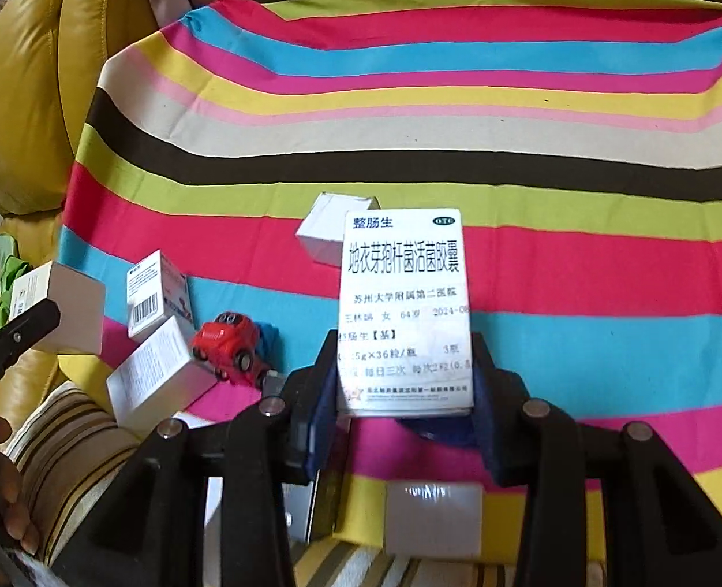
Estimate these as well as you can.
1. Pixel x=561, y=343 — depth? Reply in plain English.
From where the picture was taken, pixel x=561, y=343 is about 7.2 inches away.
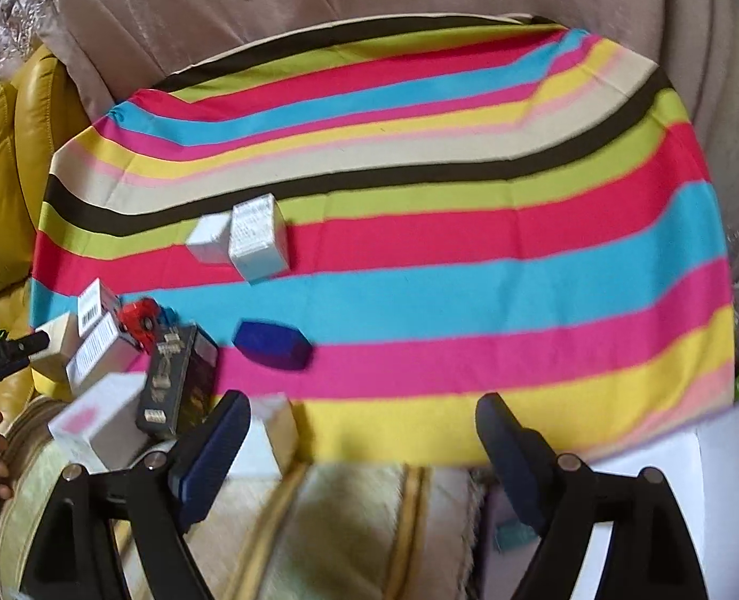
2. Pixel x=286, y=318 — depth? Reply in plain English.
From where the picture was taken, pixel x=286, y=318 is about 9.9 inches away.
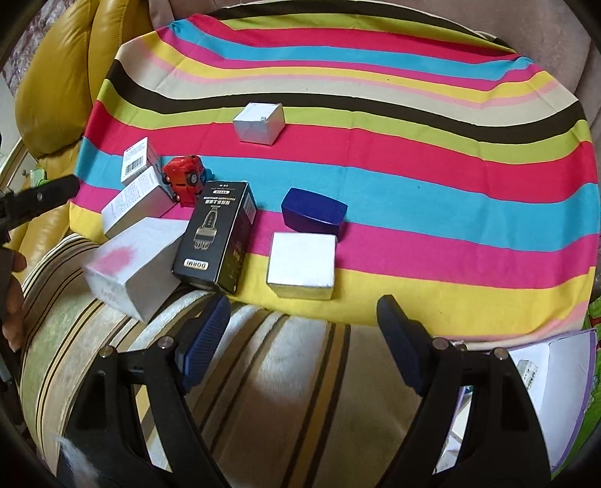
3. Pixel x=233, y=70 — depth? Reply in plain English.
From where the picture was taken, pixel x=233, y=70 is about 15.1 inches away.
